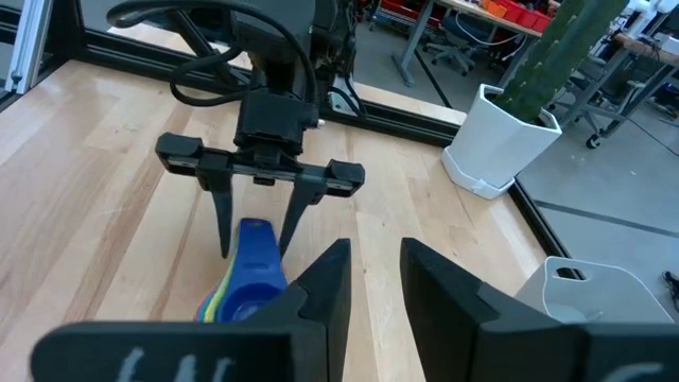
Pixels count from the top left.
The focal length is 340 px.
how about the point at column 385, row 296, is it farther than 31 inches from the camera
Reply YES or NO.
NO.

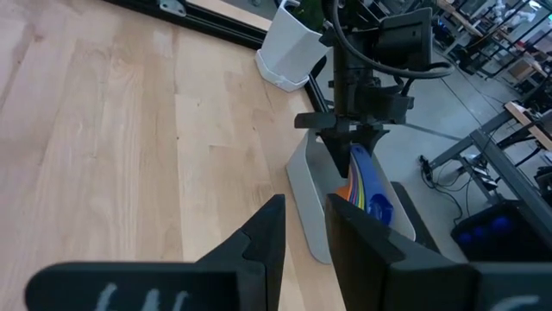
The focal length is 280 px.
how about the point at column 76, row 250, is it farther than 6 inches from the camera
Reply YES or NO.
YES.

